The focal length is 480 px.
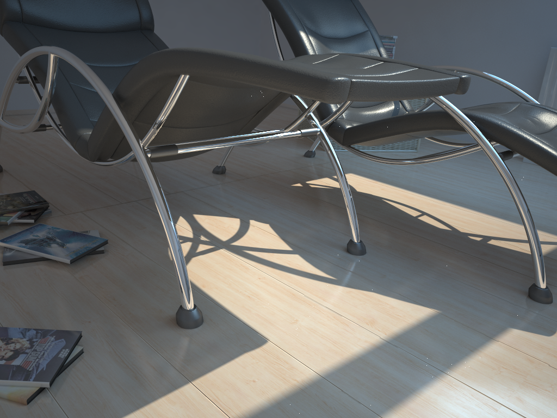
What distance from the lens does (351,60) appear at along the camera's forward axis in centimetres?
145

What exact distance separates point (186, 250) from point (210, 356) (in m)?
0.62

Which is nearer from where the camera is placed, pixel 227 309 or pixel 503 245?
pixel 227 309

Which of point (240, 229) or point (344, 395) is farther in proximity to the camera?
point (240, 229)

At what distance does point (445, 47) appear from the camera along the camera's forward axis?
3.90 meters

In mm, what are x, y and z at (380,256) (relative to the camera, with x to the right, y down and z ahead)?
(385, 178, 1822)

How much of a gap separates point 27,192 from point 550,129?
7.02ft

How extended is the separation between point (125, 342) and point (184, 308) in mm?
172

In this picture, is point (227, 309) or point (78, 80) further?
point (78, 80)

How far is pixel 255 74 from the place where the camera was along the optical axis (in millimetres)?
1034

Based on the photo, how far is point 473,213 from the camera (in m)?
2.36

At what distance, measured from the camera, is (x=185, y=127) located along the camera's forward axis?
169 centimetres

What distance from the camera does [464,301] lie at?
5.06 feet

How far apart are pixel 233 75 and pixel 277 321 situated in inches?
26.9

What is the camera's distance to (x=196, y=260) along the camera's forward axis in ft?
5.52

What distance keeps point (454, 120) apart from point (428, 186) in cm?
107

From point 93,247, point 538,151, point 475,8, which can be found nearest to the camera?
point 538,151

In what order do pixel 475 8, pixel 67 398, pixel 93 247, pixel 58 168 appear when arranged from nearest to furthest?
pixel 67 398
pixel 93 247
pixel 58 168
pixel 475 8

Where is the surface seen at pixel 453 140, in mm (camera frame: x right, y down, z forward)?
(1452, -571, 4004)

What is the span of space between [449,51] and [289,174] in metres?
2.02

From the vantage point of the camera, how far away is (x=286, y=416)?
103 cm

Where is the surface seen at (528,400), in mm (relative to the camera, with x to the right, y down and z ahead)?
(583, 447, 1125)

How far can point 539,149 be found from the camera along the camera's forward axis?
1.55 meters
